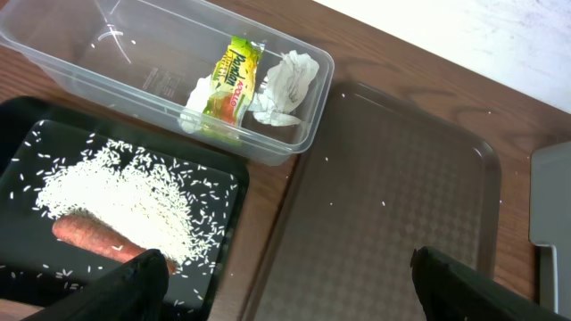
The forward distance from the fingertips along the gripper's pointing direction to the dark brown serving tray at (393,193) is 275 millimetres.
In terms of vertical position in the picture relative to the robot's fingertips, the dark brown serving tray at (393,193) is further up.
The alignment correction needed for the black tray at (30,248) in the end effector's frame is 269 millimetres to the left and 142 millimetres down.
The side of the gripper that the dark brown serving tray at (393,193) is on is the right.
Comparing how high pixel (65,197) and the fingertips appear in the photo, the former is higher.
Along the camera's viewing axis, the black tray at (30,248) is 301 millimetres out.
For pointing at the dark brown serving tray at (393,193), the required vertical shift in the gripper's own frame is down.
